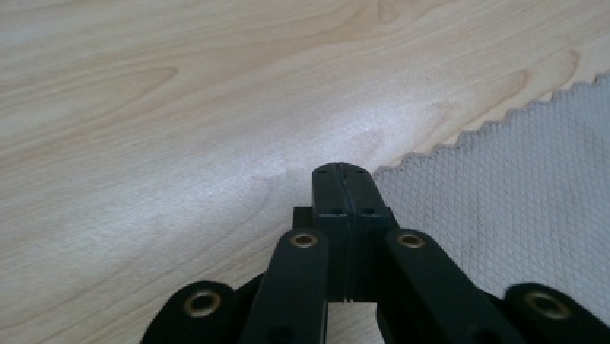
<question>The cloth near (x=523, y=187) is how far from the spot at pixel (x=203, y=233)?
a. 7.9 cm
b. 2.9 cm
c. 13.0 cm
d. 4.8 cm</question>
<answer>c.</answer>
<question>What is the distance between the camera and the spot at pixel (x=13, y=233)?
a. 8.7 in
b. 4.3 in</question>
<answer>b.</answer>
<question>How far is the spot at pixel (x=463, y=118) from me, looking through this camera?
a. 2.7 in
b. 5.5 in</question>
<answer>b.</answer>
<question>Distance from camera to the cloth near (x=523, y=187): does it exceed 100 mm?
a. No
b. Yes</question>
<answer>b.</answer>
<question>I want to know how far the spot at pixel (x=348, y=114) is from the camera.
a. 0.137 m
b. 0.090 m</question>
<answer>a.</answer>
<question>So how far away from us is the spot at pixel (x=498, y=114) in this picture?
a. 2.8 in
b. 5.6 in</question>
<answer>b.</answer>
